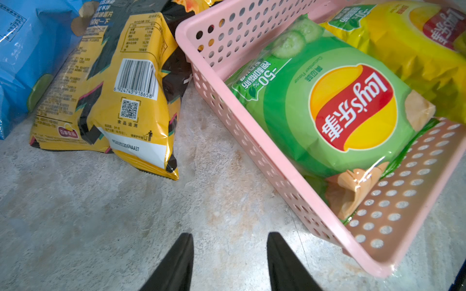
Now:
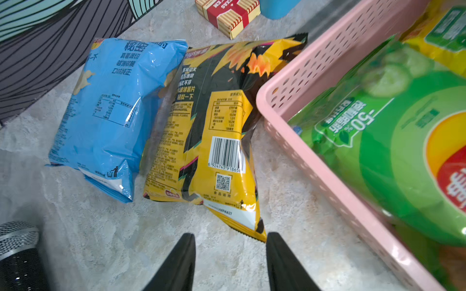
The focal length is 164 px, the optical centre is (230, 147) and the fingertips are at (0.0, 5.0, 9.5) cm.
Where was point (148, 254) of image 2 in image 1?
[27, 220]
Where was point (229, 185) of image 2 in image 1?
[137, 112]
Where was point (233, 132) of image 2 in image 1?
[146, 52]
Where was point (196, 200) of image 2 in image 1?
[101, 141]
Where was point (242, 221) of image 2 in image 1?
[150, 158]
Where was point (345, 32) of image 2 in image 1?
[267, 3]
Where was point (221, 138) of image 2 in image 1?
[132, 60]
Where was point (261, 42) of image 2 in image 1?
out of view
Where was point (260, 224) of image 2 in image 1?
[171, 161]
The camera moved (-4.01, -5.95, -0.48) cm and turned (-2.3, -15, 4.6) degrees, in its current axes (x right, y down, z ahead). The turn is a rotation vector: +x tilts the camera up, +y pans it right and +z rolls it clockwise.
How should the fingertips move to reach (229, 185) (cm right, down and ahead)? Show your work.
Match in image 1: (137, 112)
Lens distortion: small
Corrected for the turn = (137, 112) rotated by (2.3, 15, -4.6) degrees = (184, 114)
Shift in y = 114 - 185 = -71 px
Pixels from centre = 114 - 147 = -33 px
Depth = (focal length × move down - pixels from centre × move ahead) / shift = (164 × (-5.95) - (-33) × (-0.48)) / (-71) = (-975.8 - 15.84) / (-71) = -991.64 / (-71) = 14.0 cm
Right of the camera ≈ 0.0 cm
Down from the camera ≈ 3.0 cm
Offset = (right, down, depth) - fingertips = (0.0, 3.0, 14.0) - (0.0, 5.0, 9.5) = (0.0, -2.0, 4.5) cm
Would closing now pinch that exact spot? no
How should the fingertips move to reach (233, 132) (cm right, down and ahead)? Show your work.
Match in image 1: (146, 52)
Lens distortion: small
Corrected for the turn = (146, 52) rotated by (2.3, 15, -4.6) degrees = (187, 58)
Shift in y = 58 - 132 = -74 px
Pixels from centre = 58 - 147 = -89 px
Depth = (focal length × move down - pixels from centre × move ahead) / shift = (164 × (-5.95) - (-89) × (-0.48)) / (-74) = (-975.8 - 42.72) / (-74) = -1018.52 / (-74) = 13.8 cm
Right of the camera = (x - centre x) × depth / focal length = (233 - 230) × 13.8 / 164 = 0.3 cm
Down from the camera = (y - centre y) × depth / focal length = (132 - 147) × 13.8 / 164 = -1.3 cm
Offset = (right, down, depth) - fingertips = (0.3, -1.3, 13.8) - (0.0, 5.0, 9.5) = (0.3, -6.3, 4.3) cm
Would closing now pinch that exact spot? no
